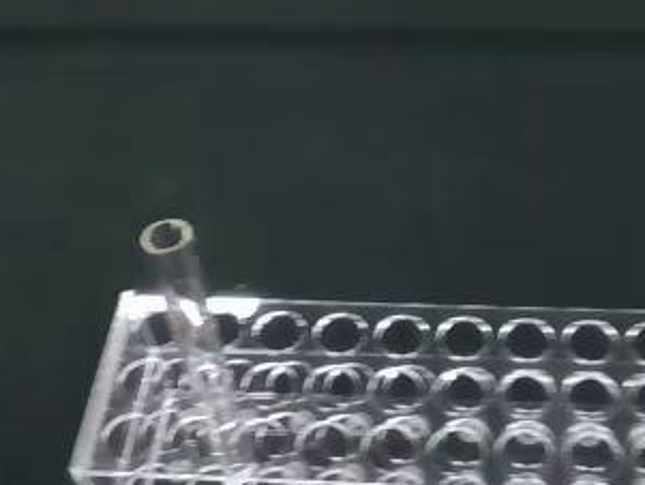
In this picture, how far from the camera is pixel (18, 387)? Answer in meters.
0.597 meters
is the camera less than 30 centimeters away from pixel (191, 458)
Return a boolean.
False
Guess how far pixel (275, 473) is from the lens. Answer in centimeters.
54.6 centimeters
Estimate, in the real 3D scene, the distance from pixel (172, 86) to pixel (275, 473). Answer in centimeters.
25.4 centimeters
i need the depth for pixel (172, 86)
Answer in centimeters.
71.5 centimeters
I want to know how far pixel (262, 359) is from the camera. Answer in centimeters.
58.3 centimeters
